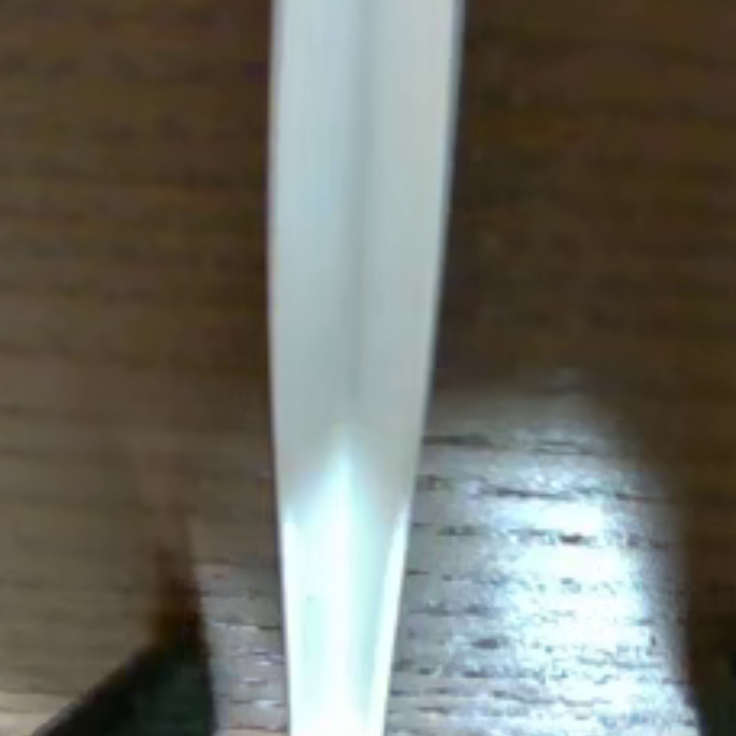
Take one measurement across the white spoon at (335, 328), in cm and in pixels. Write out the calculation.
Actual size ≈ 1.2 cm
Endpoints: (269, 326), (433, 332)
Apparent size = √((433 - 269)² + (332 - 326)²) = 164 px
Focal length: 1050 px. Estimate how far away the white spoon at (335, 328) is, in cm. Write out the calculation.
Depth = focal length × actual size / apparent size = 1050 × 1.2 / 164 = 7.7 cm
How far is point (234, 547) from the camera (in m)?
0.089
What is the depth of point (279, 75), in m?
0.069
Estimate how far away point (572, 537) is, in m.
0.089
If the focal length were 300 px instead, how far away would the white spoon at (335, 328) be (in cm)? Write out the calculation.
Depth = focal length × actual size / apparent size = 300 × 1.2 / 164 = 2.2 cm
